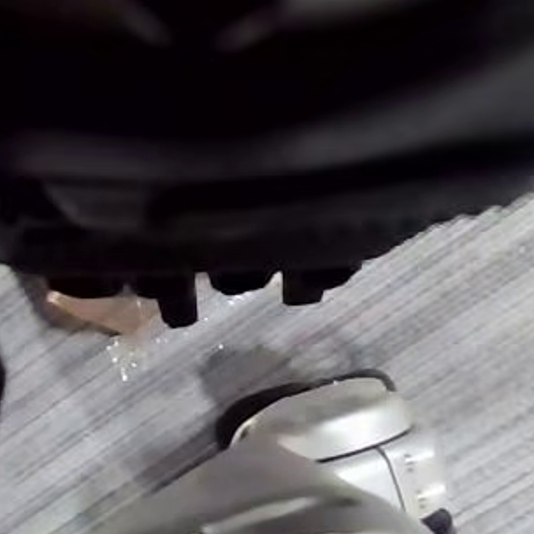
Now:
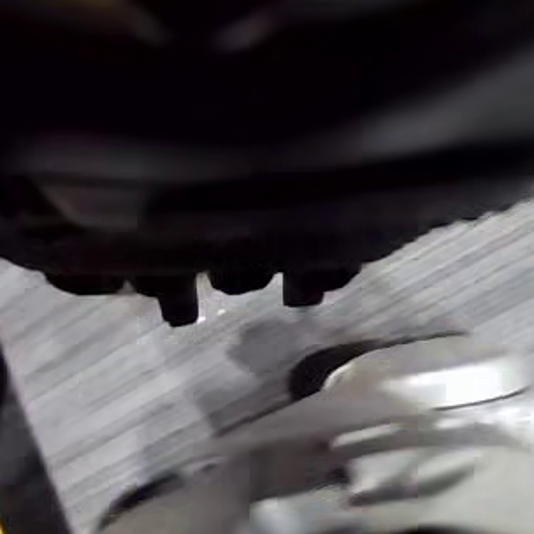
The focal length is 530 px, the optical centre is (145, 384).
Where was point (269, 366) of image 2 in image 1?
[193, 419]
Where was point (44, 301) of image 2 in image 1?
out of view
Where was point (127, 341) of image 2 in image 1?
[50, 406]
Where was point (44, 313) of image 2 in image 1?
out of view
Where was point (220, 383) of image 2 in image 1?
[147, 441]
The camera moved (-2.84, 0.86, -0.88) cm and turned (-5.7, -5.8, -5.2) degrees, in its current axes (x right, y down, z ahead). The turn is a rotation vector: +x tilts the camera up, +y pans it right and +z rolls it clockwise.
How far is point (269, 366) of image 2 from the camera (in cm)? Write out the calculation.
Match in image 1: (193, 419)
Lens distortion: small
With the camera's turn undone = (193, 419) rotated by (5.7, 5.8, 5.2) degrees = (247, 373)
Shift in x = 247 - 269 = -22 px
Pixels from centre = 247 - 145 = 102 px
Depth = (focal length * move right - pixels from centre * move ahead) / shift = (530 * (-2.84) - 102 * (-0.88)) / (-22) = (-1505.2 - (-89.76)) / (-22) = -1415.44 / (-22) = 64.3 cm
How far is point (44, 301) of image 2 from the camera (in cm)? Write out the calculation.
Match in image 1: out of view, so can't triangulate
Estimated depth ~ 75.8 cm
